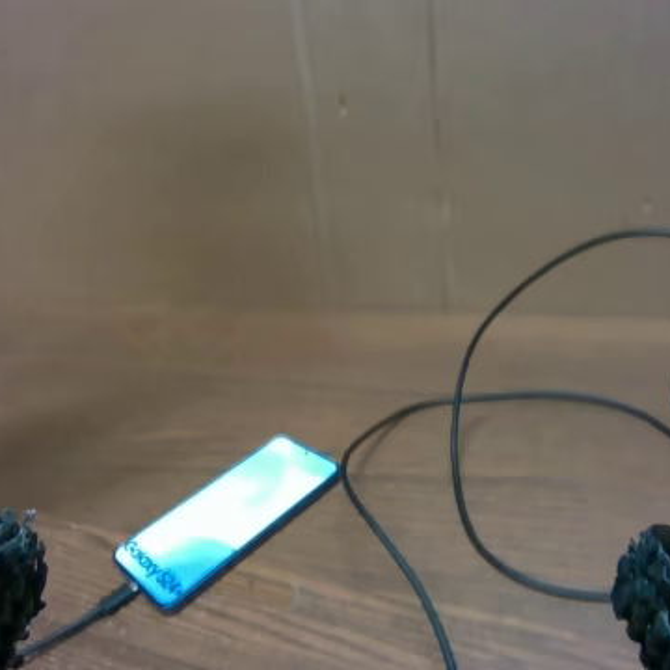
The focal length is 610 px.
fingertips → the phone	34.6 centimeters
